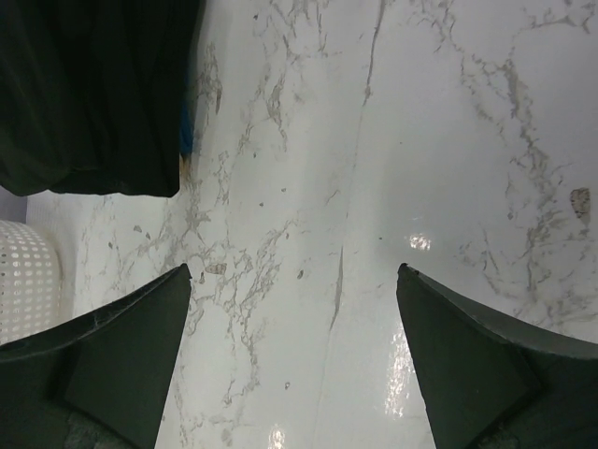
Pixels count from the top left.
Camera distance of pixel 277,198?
258mm
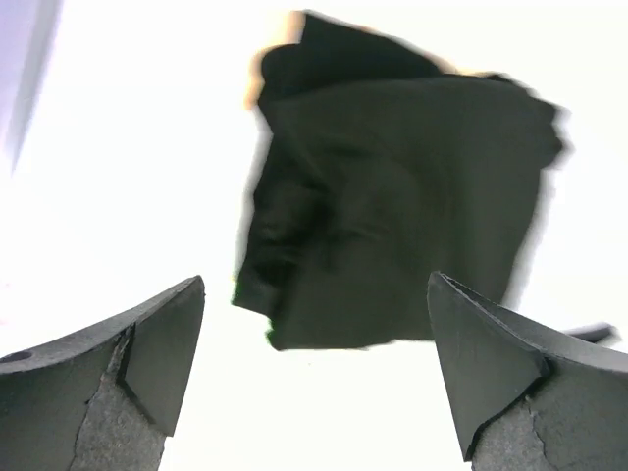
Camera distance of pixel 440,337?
135mm
